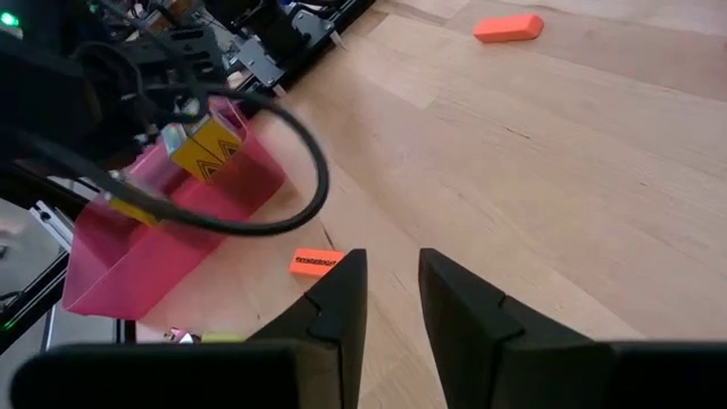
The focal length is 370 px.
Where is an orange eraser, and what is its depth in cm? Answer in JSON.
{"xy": [516, 27], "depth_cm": 32.6}
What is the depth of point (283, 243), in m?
0.35
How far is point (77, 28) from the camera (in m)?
0.20
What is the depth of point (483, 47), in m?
0.35
